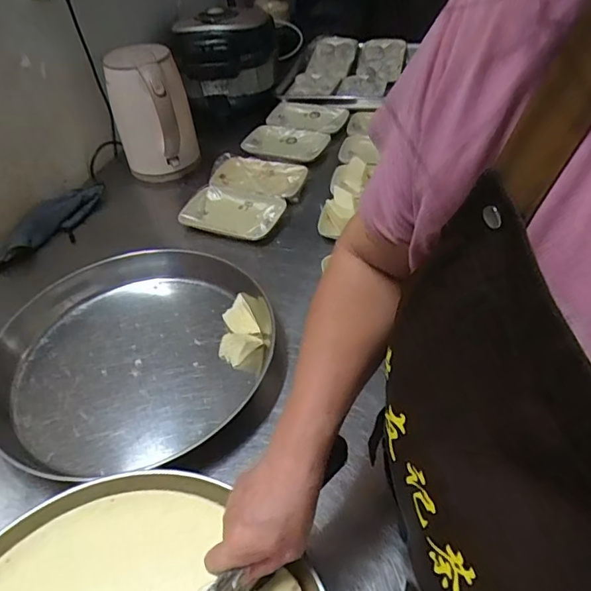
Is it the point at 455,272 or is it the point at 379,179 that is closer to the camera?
the point at 455,272

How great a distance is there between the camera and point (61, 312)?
31.06 inches

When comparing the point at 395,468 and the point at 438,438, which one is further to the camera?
the point at 395,468

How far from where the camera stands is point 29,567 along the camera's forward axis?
0.480 m

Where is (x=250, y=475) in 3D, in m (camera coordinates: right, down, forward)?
(-0.040, 0.157, 0.431)

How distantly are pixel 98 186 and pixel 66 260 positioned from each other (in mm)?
184

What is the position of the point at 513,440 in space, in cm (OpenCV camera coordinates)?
(11.2, 7.4, 25.4)

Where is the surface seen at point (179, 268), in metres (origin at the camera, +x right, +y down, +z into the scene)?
(-0.194, -0.046, 0.828)

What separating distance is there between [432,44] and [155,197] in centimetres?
87.6

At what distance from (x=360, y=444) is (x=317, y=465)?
0.640 feet

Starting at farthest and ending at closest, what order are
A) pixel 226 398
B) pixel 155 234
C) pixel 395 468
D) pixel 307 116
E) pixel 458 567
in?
pixel 307 116 → pixel 155 234 → pixel 226 398 → pixel 395 468 → pixel 458 567

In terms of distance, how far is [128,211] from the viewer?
40.74 inches

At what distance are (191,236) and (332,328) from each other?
55.2 cm

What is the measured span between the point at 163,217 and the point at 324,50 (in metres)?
0.760

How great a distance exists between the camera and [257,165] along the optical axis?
1070 mm

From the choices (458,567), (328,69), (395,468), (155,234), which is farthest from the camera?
(328,69)

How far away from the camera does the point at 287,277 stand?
819 mm

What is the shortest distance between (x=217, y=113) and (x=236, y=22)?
21.0 centimetres

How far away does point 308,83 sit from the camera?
53.11 inches

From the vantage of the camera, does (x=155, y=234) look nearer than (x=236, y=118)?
Yes

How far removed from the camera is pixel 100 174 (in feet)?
3.906

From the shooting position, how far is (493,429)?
26.3 cm

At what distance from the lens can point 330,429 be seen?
41.4cm
